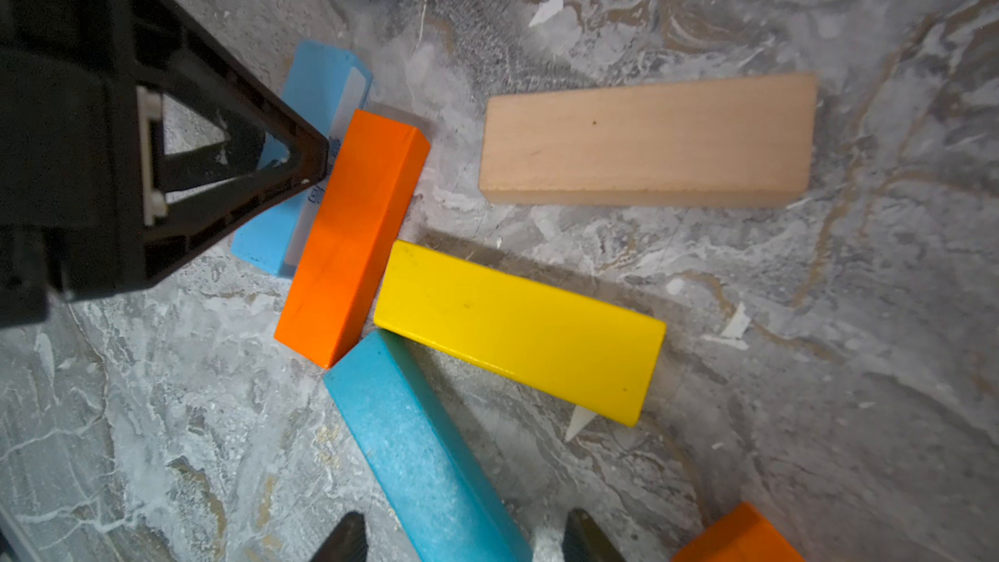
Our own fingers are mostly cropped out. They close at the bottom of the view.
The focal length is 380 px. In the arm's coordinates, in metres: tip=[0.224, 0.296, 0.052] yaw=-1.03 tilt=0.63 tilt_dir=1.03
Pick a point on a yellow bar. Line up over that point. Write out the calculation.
Yellow bar: pixel (518, 330)
Where the gripper would land: (509, 481)
Offset right in the image ≈ 0.007 m
Offset up in the image ≈ 0.048 m
Image right, in the arm's axes = (cos(yaw), sin(yaw)) = (cos(-1.03), sin(-1.03)) = (0.515, -0.857)
Image up, in the arm's axes = (-sin(yaw), cos(yaw)) = (0.857, 0.515)
Move = offset right × image right + offset up × image up = 0.007 × (0.515, -0.857) + 0.048 × (0.857, 0.515) = (0.045, 0.019) m
Target = tip + move = (0.224, 0.296) + (0.045, 0.019) = (0.269, 0.315) m
Length of the move = √(0.045² + 0.019²) = 0.049 m
Lined up to begin with (within 0.02 m)? 0.049 ≥ 0.02, so no
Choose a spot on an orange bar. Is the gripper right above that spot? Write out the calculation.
Orange bar: pixel (351, 232)
Where the gripper would land: (509, 481)
Offset right in the image ≈ -0.055 m
Offset up in the image ≈ 0.083 m
Image right, in the arm's axes = (cos(yaw), sin(yaw)) = (cos(-1.03), sin(-1.03)) = (0.515, -0.857)
Image up, in the arm's axes = (-sin(yaw), cos(yaw)) = (0.857, 0.515)
Move = offset right × image right + offset up × image up = -0.055 × (0.515, -0.857) + 0.083 × (0.857, 0.515) = (0.043, 0.090) m
Target = tip + move = (0.224, 0.296) + (0.043, 0.090) = (0.267, 0.386) m
Length of the move = √(0.043² + 0.090²) = 0.100 m
Lined up (within 0.02 m)? 0.100 ≥ 0.02, so no
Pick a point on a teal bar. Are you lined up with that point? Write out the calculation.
Teal bar: pixel (422, 463)
Where the gripper would land: (509, 481)
Offset right in the image ≈ -0.026 m
Offset up in the image ≈ 0.007 m
Image right, in the arm's axes = (cos(yaw), sin(yaw)) = (cos(-1.03), sin(-1.03)) = (0.515, -0.857)
Image up, in the arm's axes = (-sin(yaw), cos(yaw)) = (0.857, 0.515)
Move = offset right × image right + offset up × image up = -0.026 × (0.515, -0.857) + 0.007 × (0.857, 0.515) = (-0.007, 0.026) m
Target = tip + move = (0.224, 0.296) + (-0.007, 0.026) = (0.217, 0.322) m
Length of the move = √((-0.007)² + 0.026²) = 0.027 m
Lined up (within 0.02 m)? 0.027 ≥ 0.02, so no
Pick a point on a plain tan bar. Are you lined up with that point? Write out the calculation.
Plain tan bar: pixel (648, 138)
Where the gripper would land: (509, 481)
Offset right in the image ≈ 0.046 m
Offset up in the image ≈ 0.100 m
Image right, in the arm's axes = (cos(yaw), sin(yaw)) = (cos(-1.03), sin(-1.03)) = (0.515, -0.857)
Image up, in the arm's axes = (-sin(yaw), cos(yaw)) = (0.857, 0.515)
Move = offset right × image right + offset up × image up = 0.046 × (0.515, -0.857) + 0.100 × (0.857, 0.515) = (0.109, 0.012) m
Target = tip + move = (0.224, 0.296) + (0.109, 0.012) = (0.333, 0.308) m
Length of the move = √(0.109² + 0.012²) = 0.110 m
Lined up (within 0.02 m)? 0.110 ≥ 0.02, so no
